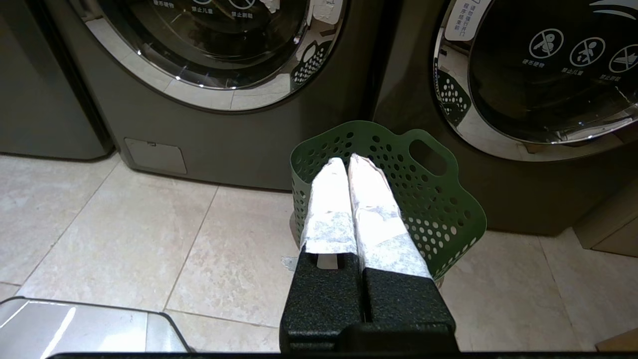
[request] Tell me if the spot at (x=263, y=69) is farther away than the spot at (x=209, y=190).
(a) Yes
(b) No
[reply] b
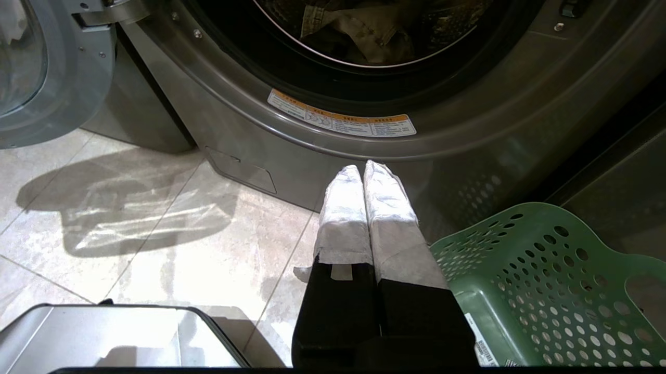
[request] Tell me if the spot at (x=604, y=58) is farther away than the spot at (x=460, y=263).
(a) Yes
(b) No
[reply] b
